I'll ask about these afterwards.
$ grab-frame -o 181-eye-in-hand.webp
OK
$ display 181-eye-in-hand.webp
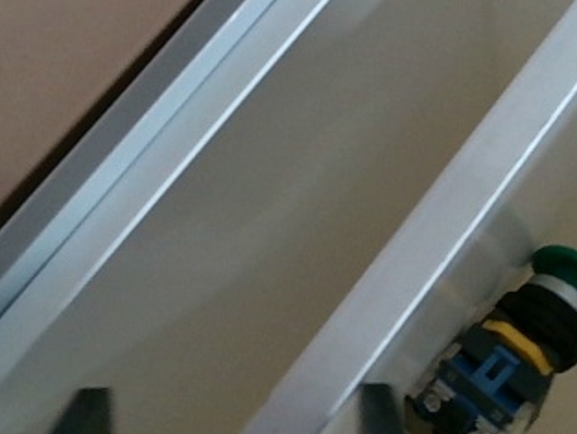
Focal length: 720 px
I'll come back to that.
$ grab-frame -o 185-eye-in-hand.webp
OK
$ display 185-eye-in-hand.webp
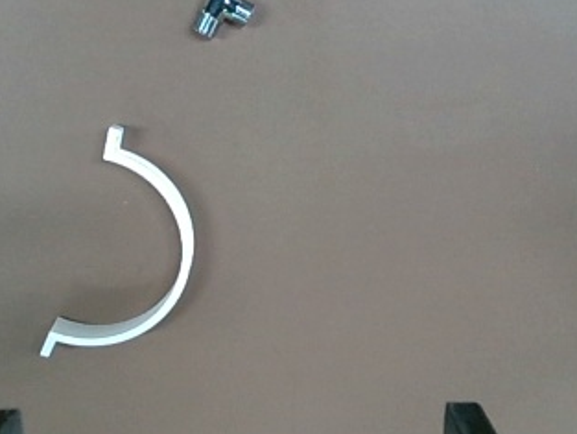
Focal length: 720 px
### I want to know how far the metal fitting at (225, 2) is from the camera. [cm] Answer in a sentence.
The metal fitting at (225, 2) appears at a camera distance of 53.1 cm.

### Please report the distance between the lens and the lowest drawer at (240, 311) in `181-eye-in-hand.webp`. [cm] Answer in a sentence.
The lowest drawer at (240, 311) in `181-eye-in-hand.webp` appears at a camera distance of 23.0 cm.

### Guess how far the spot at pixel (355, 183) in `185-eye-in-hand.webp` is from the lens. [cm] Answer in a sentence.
The camera is separated from the spot at pixel (355, 183) in `185-eye-in-hand.webp` by 58.3 cm.

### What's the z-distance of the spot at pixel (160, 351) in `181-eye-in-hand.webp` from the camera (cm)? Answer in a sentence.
The depth of the spot at pixel (160, 351) in `181-eye-in-hand.webp` is 20.8 cm.

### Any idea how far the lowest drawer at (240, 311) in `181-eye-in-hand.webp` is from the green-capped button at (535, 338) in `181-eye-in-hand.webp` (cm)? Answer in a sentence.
The lowest drawer at (240, 311) in `181-eye-in-hand.webp` and the green-capped button at (535, 338) in `181-eye-in-hand.webp` are 9.5 cm apart.

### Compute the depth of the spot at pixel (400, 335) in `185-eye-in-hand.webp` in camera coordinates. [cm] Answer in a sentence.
The spot at pixel (400, 335) in `185-eye-in-hand.webp` is at a depth of 61.5 cm.

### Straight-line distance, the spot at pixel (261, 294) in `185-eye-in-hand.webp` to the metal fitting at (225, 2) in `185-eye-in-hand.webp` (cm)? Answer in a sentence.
The distance of the spot at pixel (261, 294) in `185-eye-in-hand.webp` from the metal fitting at (225, 2) in `185-eye-in-hand.webp` is about 23.8 cm.

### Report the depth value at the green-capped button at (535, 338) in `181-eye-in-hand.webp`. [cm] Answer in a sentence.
The z-distance from the camera to the green-capped button at (535, 338) in `181-eye-in-hand.webp` is 23.4 cm.

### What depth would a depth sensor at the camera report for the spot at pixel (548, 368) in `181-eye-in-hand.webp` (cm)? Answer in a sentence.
The spot at pixel (548, 368) in `181-eye-in-hand.webp` sits 23.1 cm from the camera.

